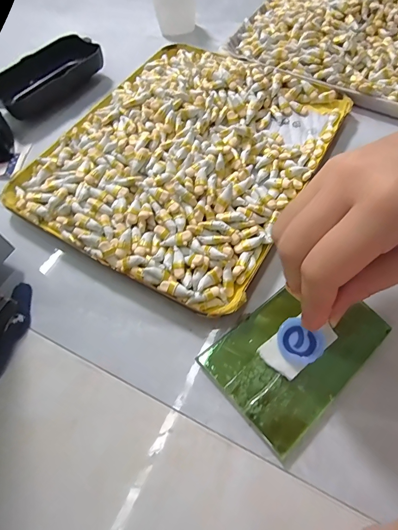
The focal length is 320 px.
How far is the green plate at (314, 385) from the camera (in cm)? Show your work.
Edge pixels: (239, 412), (364, 303)
Actual span ≈ 9.9 cm
Apparent span = √((364 - 239)² + (412 - 303)²) = 166 px
Distance from the camera = focal length × actual span / apparent span = 320 × 9.9 / 166 = 19.1 cm
